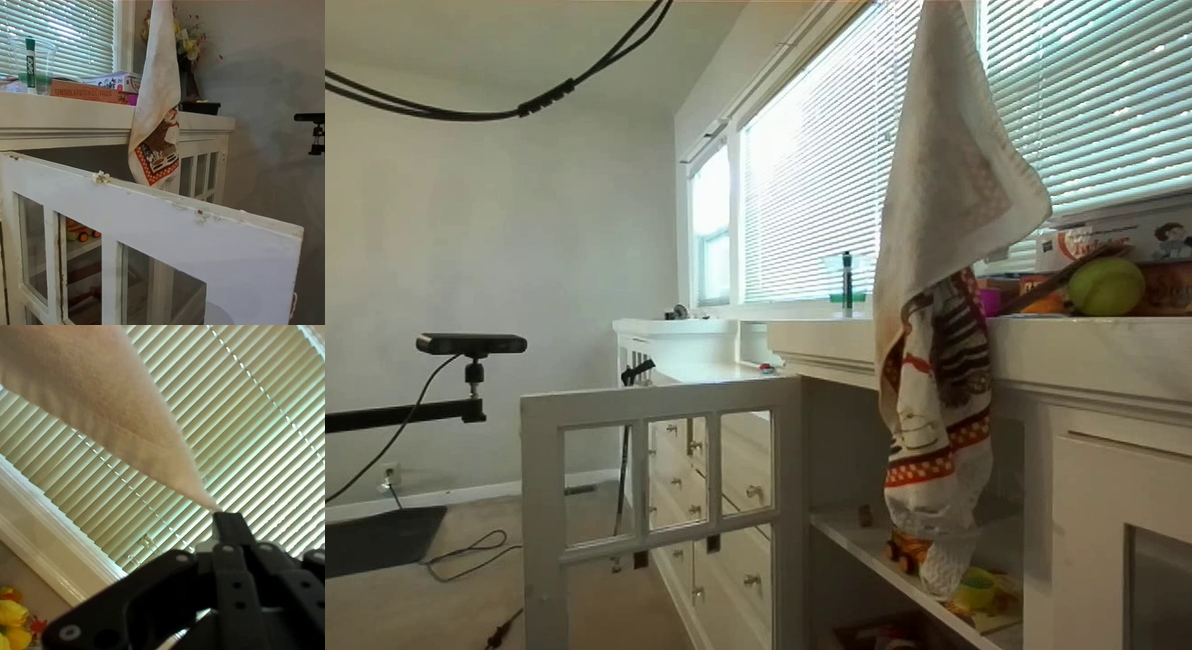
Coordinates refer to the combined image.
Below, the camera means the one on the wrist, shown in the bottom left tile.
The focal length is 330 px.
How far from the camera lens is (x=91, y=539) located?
2.138 ft

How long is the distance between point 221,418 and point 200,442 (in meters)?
0.063

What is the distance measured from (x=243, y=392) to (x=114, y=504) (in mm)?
329

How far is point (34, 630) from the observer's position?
0.621 meters

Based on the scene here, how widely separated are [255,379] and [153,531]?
0.355m

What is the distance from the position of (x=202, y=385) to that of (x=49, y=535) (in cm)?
40.0

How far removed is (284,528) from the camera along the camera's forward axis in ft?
2.205

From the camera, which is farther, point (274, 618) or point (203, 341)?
point (203, 341)

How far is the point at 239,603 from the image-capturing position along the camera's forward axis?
88 millimetres

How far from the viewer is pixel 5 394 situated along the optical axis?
610 millimetres

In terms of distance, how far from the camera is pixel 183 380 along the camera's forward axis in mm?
623

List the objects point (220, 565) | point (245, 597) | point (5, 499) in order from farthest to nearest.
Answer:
1. point (5, 499)
2. point (220, 565)
3. point (245, 597)

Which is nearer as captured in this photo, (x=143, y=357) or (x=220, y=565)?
(x=220, y=565)

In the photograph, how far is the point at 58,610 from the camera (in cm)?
64.6

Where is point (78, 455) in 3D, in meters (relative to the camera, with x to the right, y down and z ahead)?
(-0.158, -0.060, 0.629)

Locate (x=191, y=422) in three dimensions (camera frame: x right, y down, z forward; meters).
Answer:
(0.055, -0.124, 0.633)

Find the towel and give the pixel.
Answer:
(91,388)

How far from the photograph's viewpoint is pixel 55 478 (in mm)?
631
